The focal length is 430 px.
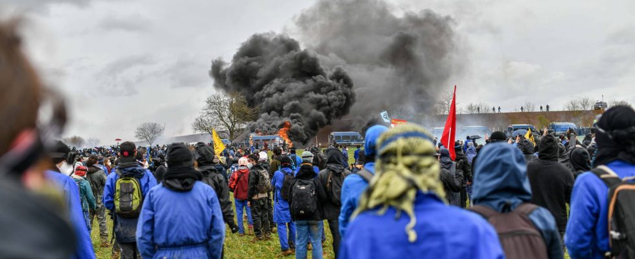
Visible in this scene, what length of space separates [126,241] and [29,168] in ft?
17.5

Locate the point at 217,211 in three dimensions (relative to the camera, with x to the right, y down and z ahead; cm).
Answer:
(-96, 79, 411)

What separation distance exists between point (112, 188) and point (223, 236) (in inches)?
104

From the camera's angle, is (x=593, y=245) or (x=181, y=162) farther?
(x=181, y=162)

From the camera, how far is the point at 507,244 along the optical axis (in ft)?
8.20

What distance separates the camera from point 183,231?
3.83 metres

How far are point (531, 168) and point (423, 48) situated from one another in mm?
70879

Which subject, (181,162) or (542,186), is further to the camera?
(542,186)

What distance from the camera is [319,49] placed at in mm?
75938

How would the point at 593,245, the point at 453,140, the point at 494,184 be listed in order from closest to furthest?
the point at 494,184 → the point at 593,245 → the point at 453,140

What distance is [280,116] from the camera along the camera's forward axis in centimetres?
5591

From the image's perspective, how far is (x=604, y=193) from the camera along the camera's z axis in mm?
3023

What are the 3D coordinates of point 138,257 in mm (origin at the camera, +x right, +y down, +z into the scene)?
(-2524, 1803, 6035)

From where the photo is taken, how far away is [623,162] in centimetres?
314

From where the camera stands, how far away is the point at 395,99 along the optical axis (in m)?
69.0

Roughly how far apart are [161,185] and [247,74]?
6153 centimetres

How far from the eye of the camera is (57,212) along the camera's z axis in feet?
3.07

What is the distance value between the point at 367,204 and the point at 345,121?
66.0 metres

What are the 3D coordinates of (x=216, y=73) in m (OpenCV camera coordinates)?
(-16.23, -8.97, 68.56)

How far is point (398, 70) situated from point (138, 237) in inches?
2758

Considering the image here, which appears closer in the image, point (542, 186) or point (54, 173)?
point (54, 173)

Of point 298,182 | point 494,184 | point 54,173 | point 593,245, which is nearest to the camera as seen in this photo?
point 494,184

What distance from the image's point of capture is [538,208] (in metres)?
2.66
